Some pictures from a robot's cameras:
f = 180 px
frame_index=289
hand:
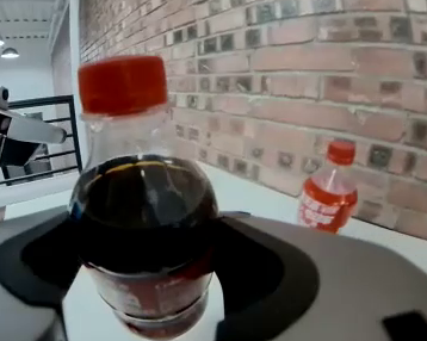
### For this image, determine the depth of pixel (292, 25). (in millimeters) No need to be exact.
333 mm.

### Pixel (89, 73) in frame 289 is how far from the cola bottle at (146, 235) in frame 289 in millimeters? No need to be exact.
75 mm.

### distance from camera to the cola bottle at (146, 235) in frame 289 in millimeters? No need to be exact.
79 mm.

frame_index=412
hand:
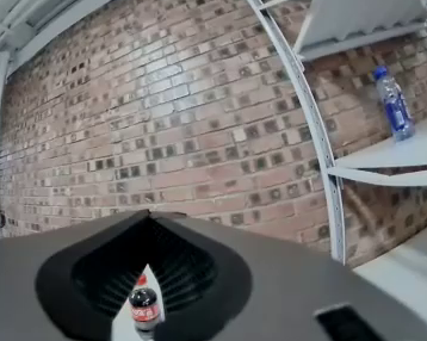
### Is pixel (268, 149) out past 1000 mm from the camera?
No.

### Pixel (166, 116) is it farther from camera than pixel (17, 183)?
No.

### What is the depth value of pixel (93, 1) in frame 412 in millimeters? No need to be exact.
736 mm.

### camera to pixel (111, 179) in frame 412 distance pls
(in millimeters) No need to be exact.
770 mm.

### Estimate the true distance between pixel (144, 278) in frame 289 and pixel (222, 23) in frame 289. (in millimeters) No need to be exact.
574 mm.

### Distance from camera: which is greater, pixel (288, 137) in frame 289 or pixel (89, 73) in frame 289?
Pixel (288, 137) in frame 289.

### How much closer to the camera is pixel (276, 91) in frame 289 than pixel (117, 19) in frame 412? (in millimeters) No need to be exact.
312 mm.

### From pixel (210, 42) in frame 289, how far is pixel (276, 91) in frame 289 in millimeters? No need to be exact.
248 mm.

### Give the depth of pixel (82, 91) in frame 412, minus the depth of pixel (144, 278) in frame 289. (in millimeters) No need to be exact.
690 mm.

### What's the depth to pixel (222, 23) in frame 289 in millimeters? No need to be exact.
416 mm.

